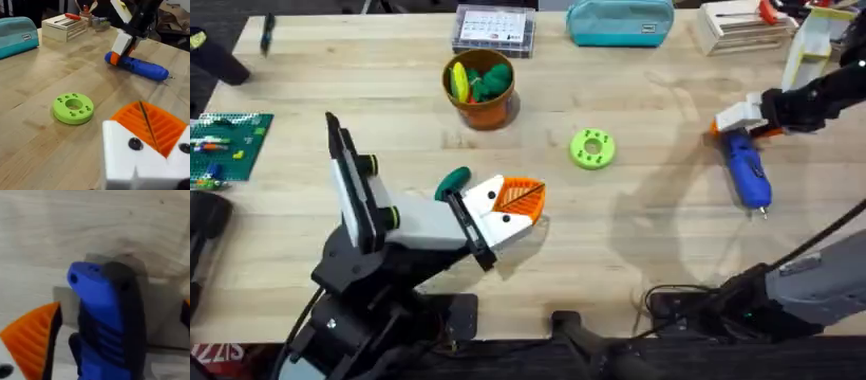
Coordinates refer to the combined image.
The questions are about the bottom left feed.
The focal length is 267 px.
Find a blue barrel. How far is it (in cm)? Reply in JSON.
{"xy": [105, 343], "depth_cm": 17.5}
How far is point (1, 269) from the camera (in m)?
0.216
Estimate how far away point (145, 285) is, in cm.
19.8
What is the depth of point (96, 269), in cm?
17.5
